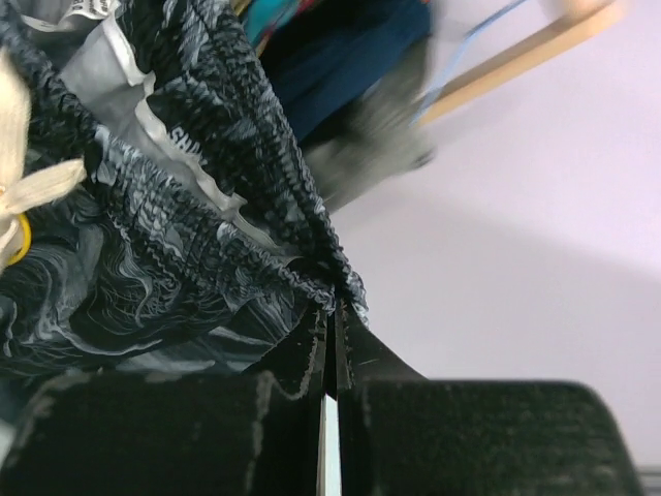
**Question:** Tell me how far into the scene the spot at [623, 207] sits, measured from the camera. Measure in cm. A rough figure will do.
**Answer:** approximately 55 cm

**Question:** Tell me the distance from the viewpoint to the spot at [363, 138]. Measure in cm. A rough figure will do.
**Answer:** approximately 34 cm

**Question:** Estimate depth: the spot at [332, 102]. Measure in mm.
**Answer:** approximately 299 mm

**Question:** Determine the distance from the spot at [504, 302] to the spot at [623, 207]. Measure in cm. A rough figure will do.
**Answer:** approximately 22 cm

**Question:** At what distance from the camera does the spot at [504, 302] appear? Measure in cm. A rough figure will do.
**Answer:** approximately 66 cm

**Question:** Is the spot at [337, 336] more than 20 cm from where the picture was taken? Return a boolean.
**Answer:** false

